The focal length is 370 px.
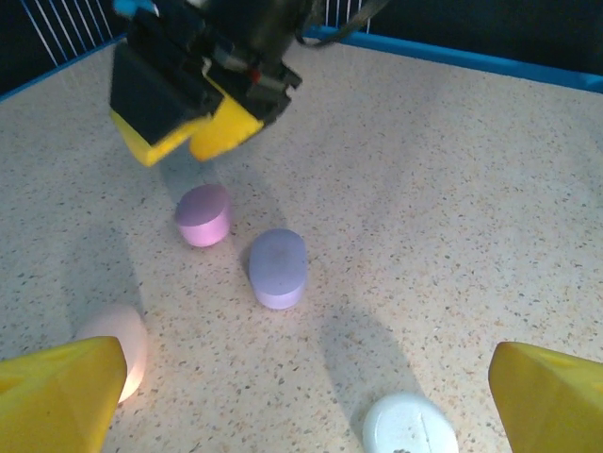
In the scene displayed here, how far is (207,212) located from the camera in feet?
0.92

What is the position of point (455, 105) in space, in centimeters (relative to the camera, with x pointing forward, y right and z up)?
(44.0, 18.6, 14.5)

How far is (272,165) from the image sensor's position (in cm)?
36.8

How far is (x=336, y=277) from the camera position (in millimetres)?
279

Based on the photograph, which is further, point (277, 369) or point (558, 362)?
point (277, 369)

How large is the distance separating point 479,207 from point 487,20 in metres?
0.35

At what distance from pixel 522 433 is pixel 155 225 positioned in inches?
11.68

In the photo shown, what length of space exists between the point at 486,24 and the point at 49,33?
62.6 cm

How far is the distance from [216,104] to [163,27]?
47 millimetres

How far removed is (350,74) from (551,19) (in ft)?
0.92

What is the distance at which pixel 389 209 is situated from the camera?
12.86 inches

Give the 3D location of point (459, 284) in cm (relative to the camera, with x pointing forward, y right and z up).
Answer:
(27.5, 11.9, -4.4)

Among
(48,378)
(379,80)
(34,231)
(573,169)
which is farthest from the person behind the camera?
(379,80)

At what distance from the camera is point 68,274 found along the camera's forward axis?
28.3cm

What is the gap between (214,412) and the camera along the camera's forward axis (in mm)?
217

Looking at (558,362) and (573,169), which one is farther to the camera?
(573,169)

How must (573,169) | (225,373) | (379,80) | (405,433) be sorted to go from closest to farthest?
(405,433), (225,373), (573,169), (379,80)

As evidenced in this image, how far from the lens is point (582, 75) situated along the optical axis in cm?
51.0

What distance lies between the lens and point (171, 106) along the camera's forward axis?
19.5 centimetres

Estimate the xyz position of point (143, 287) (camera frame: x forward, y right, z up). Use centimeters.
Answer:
(27.5, -11.9, -4.6)

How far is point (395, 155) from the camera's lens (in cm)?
37.7

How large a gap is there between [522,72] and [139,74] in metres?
0.54

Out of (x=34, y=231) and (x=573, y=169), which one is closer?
(x=34, y=231)
